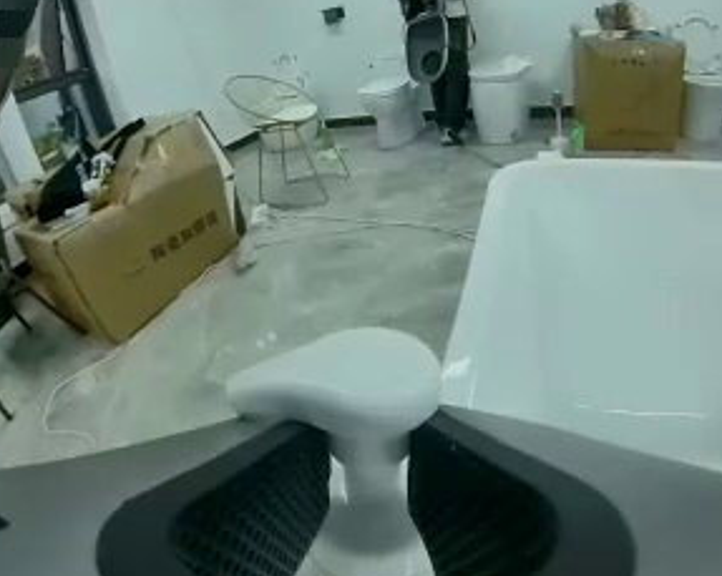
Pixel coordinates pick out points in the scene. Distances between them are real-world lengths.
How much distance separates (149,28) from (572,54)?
3.70 m

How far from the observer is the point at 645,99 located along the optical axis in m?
1.83

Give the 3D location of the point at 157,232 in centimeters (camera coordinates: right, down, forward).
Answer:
(-87.6, -21.1, 150.8)

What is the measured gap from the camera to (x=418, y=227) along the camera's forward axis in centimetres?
180.7

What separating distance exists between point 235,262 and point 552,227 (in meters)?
1.55

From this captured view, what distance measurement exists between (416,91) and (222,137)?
2117 mm

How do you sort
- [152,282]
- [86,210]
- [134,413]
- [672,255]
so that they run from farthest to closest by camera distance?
1. [152,282]
2. [86,210]
3. [134,413]
4. [672,255]

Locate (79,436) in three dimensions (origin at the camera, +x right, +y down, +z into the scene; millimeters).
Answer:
(-939, 539, 1117)

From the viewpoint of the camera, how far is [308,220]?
2079 millimetres

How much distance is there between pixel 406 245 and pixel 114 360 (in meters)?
1.33

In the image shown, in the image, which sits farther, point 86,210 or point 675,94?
point 675,94

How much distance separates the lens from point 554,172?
1.923 ft

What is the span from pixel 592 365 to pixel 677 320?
181 millimetres

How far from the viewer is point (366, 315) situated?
1.39 metres

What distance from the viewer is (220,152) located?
1681 mm

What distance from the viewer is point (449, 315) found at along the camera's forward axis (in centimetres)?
131.1

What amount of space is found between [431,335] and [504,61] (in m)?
2.33

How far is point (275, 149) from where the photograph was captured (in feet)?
11.05

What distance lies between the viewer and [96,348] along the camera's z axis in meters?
1.47

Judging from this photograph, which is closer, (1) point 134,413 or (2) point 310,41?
(1) point 134,413

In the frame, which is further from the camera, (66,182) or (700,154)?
(700,154)

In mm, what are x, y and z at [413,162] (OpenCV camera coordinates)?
(369, -868, 2501)

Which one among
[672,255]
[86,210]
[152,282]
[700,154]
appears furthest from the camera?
[700,154]
